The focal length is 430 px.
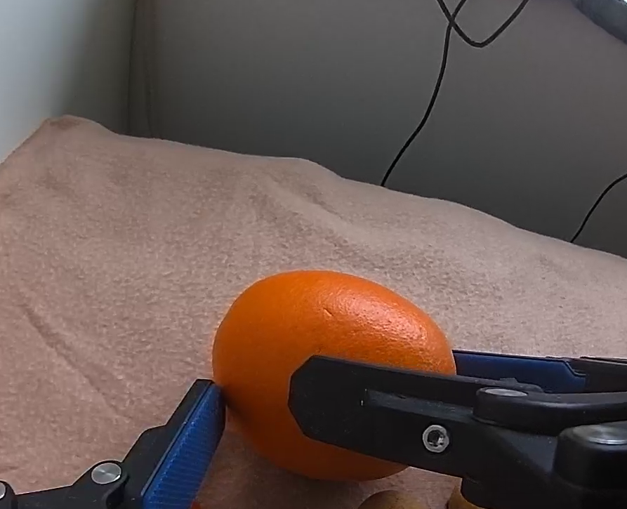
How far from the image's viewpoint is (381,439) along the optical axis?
7.4 centimetres

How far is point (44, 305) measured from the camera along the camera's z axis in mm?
152

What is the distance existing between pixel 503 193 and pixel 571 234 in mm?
119

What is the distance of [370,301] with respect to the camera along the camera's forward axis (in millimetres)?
116

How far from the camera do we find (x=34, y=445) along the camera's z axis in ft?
0.372

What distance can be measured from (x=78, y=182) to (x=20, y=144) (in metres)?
0.060

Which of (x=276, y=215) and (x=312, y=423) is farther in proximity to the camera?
(x=276, y=215)

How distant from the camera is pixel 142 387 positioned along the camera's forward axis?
14.1cm

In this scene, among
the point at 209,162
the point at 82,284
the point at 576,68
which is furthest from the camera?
the point at 576,68

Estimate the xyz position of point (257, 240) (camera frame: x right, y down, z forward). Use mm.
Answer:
(-27, -7, 206)

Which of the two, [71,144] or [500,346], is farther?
[71,144]

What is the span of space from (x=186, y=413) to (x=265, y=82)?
32.3 cm

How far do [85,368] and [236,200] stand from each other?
0.381ft

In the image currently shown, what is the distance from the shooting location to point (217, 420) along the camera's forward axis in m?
0.108

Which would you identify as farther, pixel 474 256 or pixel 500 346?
pixel 474 256

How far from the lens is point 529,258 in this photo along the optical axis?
0.249 m

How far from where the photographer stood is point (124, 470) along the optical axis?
0.242 feet

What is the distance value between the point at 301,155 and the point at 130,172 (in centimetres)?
20.8

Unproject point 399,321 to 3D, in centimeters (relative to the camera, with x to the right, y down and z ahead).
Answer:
(2.3, 1.8, 11.4)

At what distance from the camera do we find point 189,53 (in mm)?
344

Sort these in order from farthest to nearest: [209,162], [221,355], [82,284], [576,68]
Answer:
1. [576,68]
2. [209,162]
3. [82,284]
4. [221,355]

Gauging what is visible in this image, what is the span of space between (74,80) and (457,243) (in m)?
0.285

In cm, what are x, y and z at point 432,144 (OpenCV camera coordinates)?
(10.9, -10.3, 38.1)
